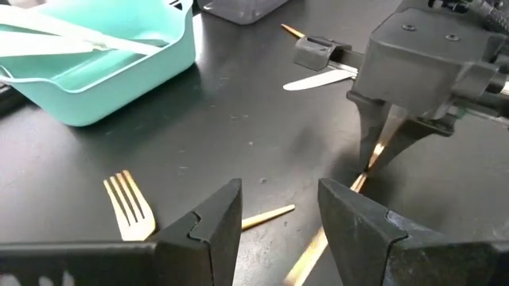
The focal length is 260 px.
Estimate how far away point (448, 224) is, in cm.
20.5
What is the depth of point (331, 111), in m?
0.288
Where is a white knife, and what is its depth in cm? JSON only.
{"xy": [335, 75], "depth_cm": 32.1}
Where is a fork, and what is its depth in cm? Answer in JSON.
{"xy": [137, 225], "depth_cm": 21.2}
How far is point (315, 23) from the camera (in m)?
0.406
